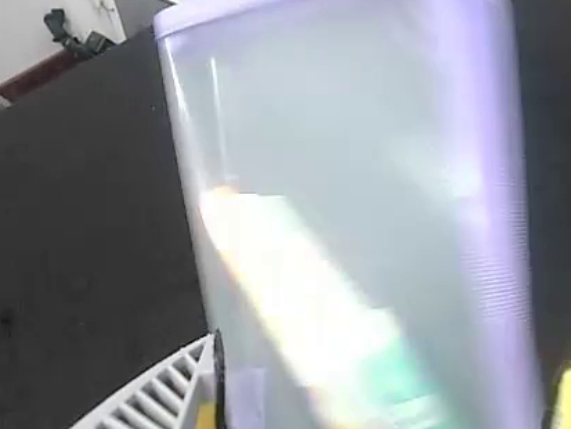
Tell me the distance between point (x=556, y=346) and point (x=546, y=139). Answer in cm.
18 centimeters
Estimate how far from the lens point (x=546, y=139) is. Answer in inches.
17 inches
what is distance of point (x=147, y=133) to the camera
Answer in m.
0.42 meters
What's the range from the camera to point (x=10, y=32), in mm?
1561 millimeters
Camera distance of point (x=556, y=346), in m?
0.32 meters
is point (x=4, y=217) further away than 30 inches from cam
No
